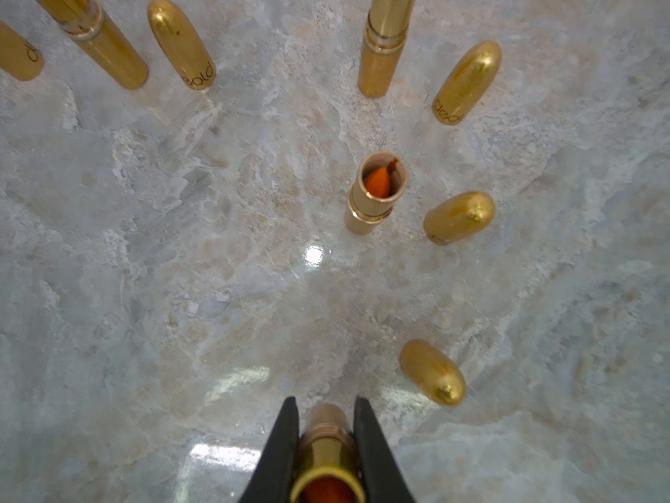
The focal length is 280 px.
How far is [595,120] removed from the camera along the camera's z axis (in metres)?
0.163

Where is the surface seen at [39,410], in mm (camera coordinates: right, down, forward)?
(-146, 74, 136)

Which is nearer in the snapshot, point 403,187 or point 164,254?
point 403,187

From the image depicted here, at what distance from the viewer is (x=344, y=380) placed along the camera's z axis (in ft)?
0.471

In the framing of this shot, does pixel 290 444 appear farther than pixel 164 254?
No

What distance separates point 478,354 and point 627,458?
0.088 metres

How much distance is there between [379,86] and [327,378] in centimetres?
14.4

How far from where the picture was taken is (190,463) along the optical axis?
137mm

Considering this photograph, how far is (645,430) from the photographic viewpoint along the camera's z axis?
14.6 cm

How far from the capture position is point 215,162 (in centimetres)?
15.3

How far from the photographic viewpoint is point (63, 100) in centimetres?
15.3

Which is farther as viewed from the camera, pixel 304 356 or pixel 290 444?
pixel 304 356

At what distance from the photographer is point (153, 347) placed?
14.1cm

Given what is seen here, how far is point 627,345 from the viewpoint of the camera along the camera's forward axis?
15.0 cm

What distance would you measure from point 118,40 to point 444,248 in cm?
18.8

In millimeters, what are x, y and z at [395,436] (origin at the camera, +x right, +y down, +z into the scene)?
(30, 87, 142)

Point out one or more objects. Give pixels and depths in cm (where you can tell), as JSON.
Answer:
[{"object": "uncapped shiny gold lipstick tube", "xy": [325, 453]}, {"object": "grey marble tabletop", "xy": [120, 260], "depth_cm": 14.5}]

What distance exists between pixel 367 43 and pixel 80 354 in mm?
198
